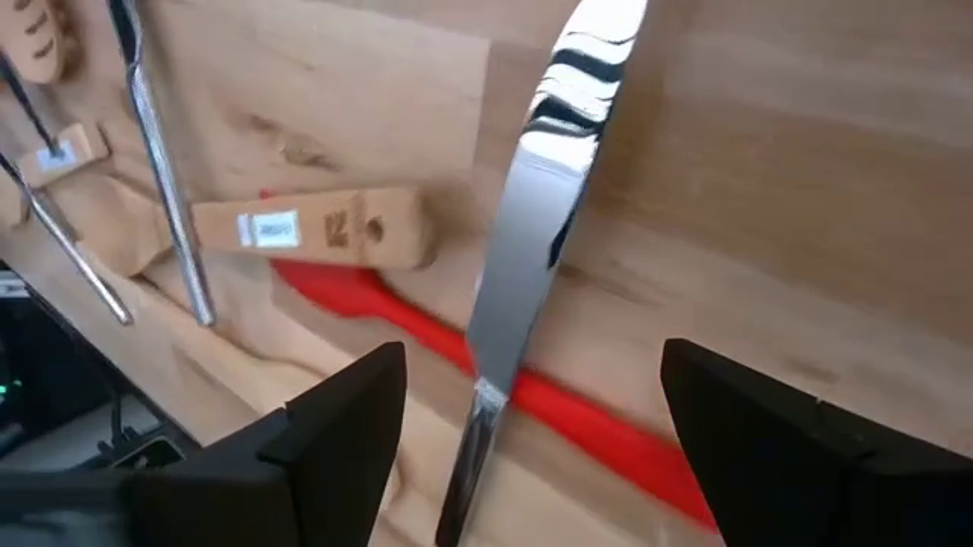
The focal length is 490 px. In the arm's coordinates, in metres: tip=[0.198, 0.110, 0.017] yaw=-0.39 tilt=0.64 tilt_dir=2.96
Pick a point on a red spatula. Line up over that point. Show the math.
Red spatula: at (592, 426)
Spot straight below the gripper: (605, 300)
Gap right in the picture ≈ 0.003 m
Gap up in the picture ≈ -0.041 m
Picture right, in the arm's axes = (cos(yaw), sin(yaw)) = (cos(-0.39), sin(-0.39)) = (0.925, -0.380)
Picture up, in the arm's axes = (-sin(yaw), cos(yaw)) = (0.380, 0.925)
Move = gap right * picture right + gap up * picture up = 0.003 * (0.925, -0.380) + (-0.041) * (0.380, 0.925) = (-0.013, -0.039) m
Goal = tip + move = (0.198, 0.110) + (-0.013, -0.039) = (0.185, 0.071) m
Distance to move = sqrt((-0.013)^2 + (-0.039)^2) = 0.041 m
Lined up already (within 0.02 m)? 0.041 >= 0.02, so no
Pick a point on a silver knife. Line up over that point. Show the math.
Silver knife: at (517, 260)
Spot straight below the gripper: (605, 300)
Gap right in the picture ≈ -0.021 m
Gap up in the picture ≈ 0.010 m
Picture right, in the arm's axes = (cos(yaw), sin(yaw)) = (cos(-0.39), sin(-0.39)) = (0.925, -0.380)
Picture up, in the arm's axes = (-sin(yaw), cos(yaw)) = (0.380, 0.925)
Move = gap right * picture right + gap up * picture up = -0.021 * (0.925, -0.380) + 0.010 * (0.380, 0.925) = (-0.016, 0.017) m
Goal = tip + move = (0.198, 0.110) + (-0.016, 0.017) = (0.182, 0.127) m
Distance to move = sqrt((-0.016)^2 + 0.017^2) = 0.023 m
Lined up already (within 0.02 m)? 0.023 >= 0.02, so no
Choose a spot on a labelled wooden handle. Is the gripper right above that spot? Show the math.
Labelled wooden handle: at (318, 228)
Spot straight below the gripper: (605, 300)
Gap right in the picture ≈ -0.096 m
Gap up in the picture ≈ 0.003 m
Picture right, in the arm's axes = (cos(yaw), sin(yaw)) = (cos(-0.39), sin(-0.39)) = (0.925, -0.380)
Picture up, in the arm's axes = (-sin(yaw), cos(yaw)) = (0.380, 0.925)
Move = gap right * picture right + gap up * picture up = -0.096 * (0.925, -0.380) + 0.003 * (0.380, 0.925) = (-0.088, 0.039) m
Goal = tip + move = (0.198, 0.110) + (-0.088, 0.039) = (0.110, 0.149) m
Distance to move = sqrt((-0.088)^2 + 0.039^2) = 0.096 m
Lined up (within 0.02 m)? 0.096 >= 0.02, so no
